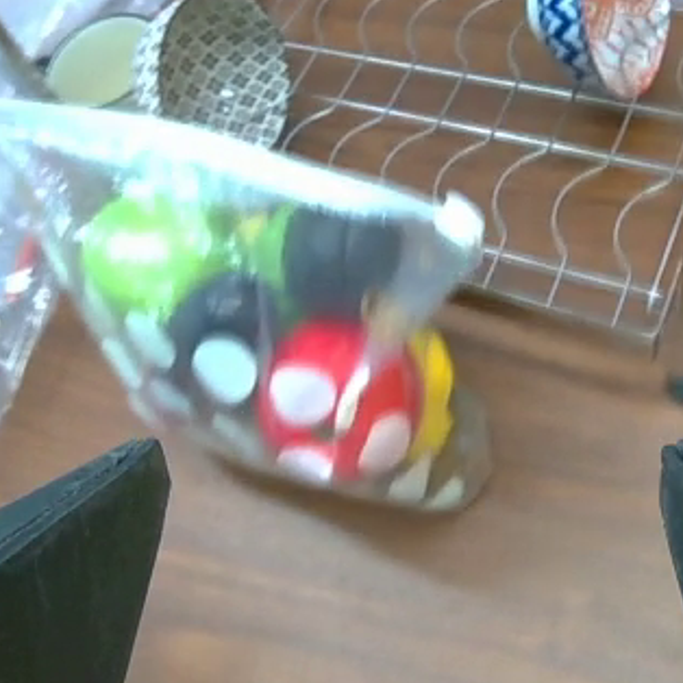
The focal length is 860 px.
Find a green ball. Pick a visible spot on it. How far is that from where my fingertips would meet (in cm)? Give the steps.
Where the fingertips would meet: pixel (407, 458), depth: about 14.9 cm
Green ball: pixel (148, 253), depth: about 37.2 cm
Ahead = object depth - fingertip depth = 37.2 - 14.9 = 22.3 cm
Right of the fingertips: about -11.4 cm
Down from the fingertips: about -6.2 cm
Distance = sqrt(ahead^2 + right^2 + down^2) = sqrt(22.3^2 + (-11.4)^2 + (-6.2)^2) = 25.8 cm
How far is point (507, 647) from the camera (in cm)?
43.7
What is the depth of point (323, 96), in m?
0.625
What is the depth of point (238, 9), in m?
0.536
